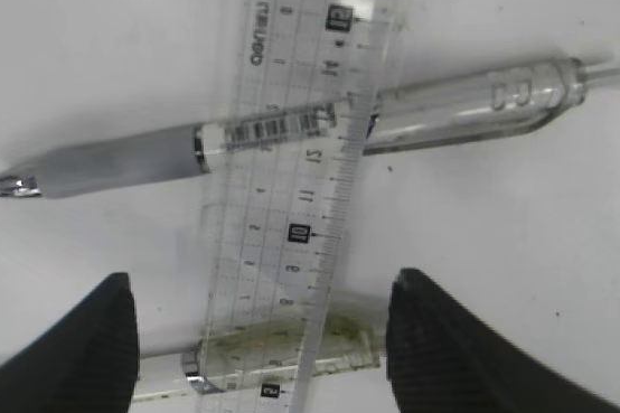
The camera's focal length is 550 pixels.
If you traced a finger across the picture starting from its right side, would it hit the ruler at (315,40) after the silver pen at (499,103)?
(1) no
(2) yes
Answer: 2
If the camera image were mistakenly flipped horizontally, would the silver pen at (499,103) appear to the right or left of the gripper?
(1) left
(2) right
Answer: 1
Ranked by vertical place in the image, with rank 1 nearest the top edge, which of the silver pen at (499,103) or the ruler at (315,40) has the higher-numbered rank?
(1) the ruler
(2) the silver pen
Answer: 2
